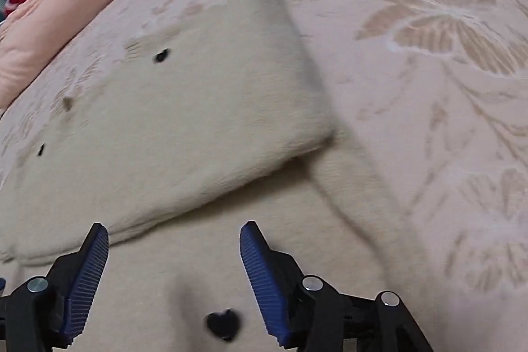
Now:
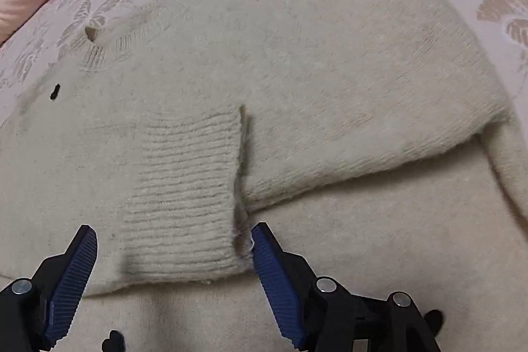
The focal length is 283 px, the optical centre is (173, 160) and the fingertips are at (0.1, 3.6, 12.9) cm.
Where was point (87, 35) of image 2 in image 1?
[64, 104]
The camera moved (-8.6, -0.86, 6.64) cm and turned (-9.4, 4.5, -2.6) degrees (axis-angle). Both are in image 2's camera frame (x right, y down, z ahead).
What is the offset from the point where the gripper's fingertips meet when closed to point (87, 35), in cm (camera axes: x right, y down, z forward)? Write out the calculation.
In image 1: (64, 104)
Lens distortion: noticeable, but triangulation still works here
Without the rotation = (64, 104) rotated by (9.4, -4.5, 2.6) degrees = (35, 45)
Parallax in x = 35 - 87 = -52 px
Pixels from centre = 35 - 173 = -138 px
Depth = (focal length × move right - pixels from centre × move ahead) / parallax = (283 × (-8.6) - (-138) × 6.64) / (-52) = (-2433.8 - (-916.32)) / (-52) = -1517.48 / (-52) = 29.2 cm
Right of the camera ≈ -10.0 cm
Down from the camera ≈ -14.3 cm
Offset = (right, down, depth) - fingertips = (-10.0, -14.3, 29.2) - (0.1, 3.6, 12.9) = (-10.1, -17.9, 16.3) cm
Is that point where the fingertips would close? no
